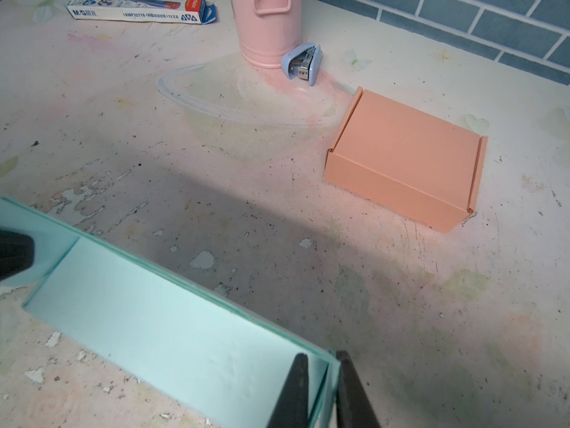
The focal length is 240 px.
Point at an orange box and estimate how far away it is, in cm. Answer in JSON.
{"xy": [409, 160], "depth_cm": 25.0}
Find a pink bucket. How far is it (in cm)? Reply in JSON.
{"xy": [267, 20], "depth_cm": 30.0}
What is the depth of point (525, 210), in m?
0.290
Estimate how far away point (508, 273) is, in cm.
25.7
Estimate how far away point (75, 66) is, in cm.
32.6
